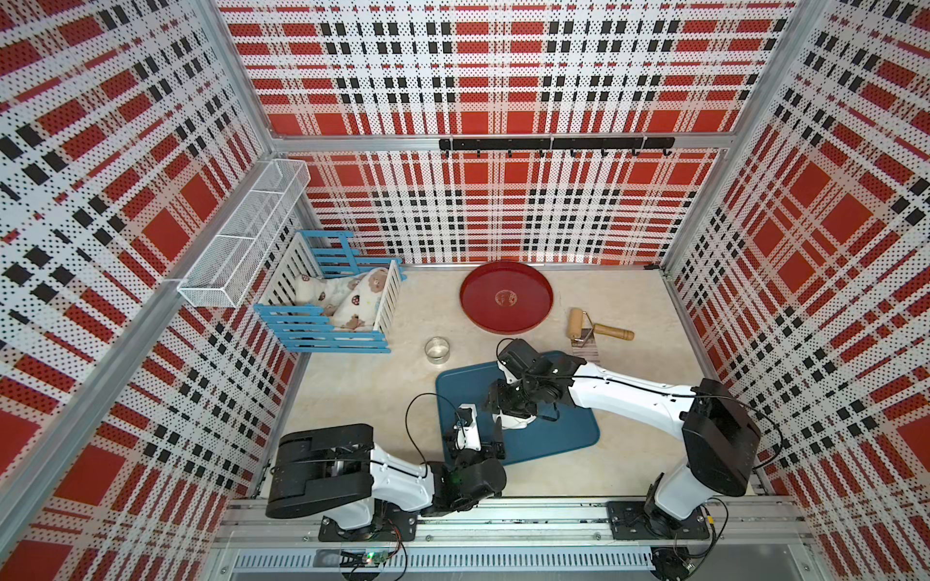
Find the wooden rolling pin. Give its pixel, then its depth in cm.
(580, 327), 105.1 cm
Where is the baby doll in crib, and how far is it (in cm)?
(351, 302), 105.7 cm
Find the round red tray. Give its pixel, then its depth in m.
(503, 298), 1.143 m
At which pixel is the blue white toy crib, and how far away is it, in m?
(322, 295), 1.083 m
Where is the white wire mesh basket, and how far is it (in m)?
(225, 270), 0.704 m
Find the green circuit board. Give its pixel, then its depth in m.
(372, 558), 0.702 m
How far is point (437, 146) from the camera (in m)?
0.906
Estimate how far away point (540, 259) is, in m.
1.288
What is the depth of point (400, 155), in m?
0.968
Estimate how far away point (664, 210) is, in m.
1.115
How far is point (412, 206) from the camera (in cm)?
111.2
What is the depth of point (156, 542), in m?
0.608
